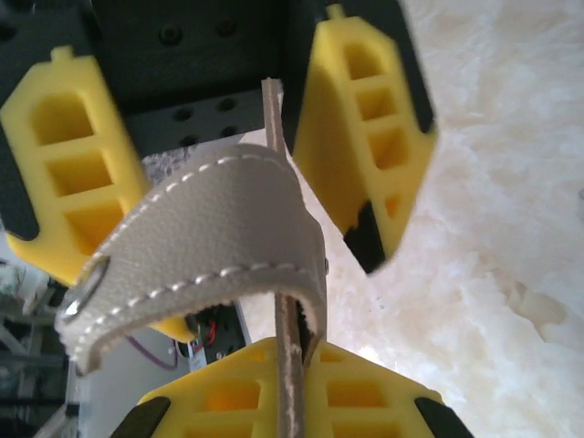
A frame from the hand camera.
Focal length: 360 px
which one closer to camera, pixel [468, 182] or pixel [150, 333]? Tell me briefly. Comparing pixel [468, 182] and pixel [150, 333], the smaller distance from the camera belongs to pixel [468, 182].
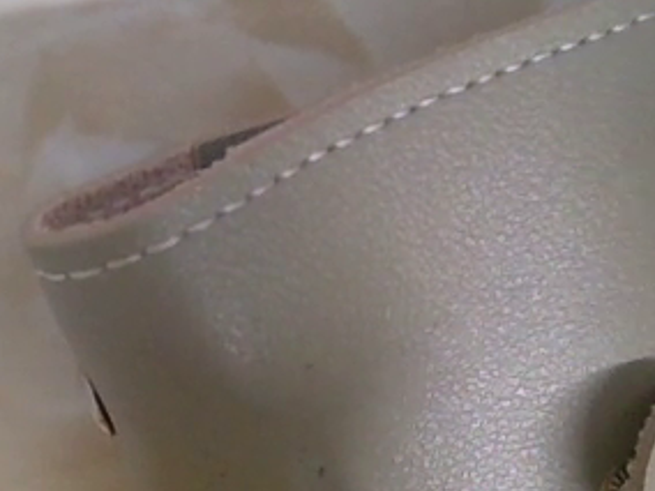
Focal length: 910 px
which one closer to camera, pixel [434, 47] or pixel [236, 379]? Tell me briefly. Comparing pixel [434, 47] and pixel [236, 379], the smaller distance from the camera belongs to pixel [236, 379].
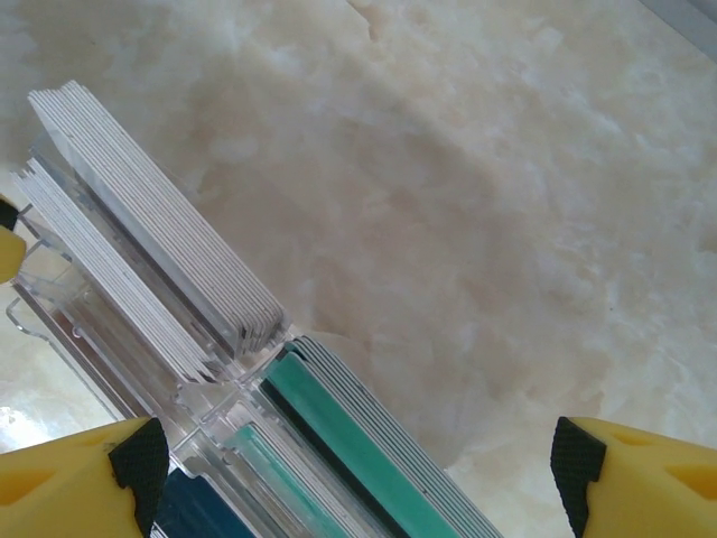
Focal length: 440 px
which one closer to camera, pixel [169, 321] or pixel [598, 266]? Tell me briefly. Comparing pixel [169, 321] and pixel [598, 266], the smaller distance from the camera belongs to pixel [169, 321].
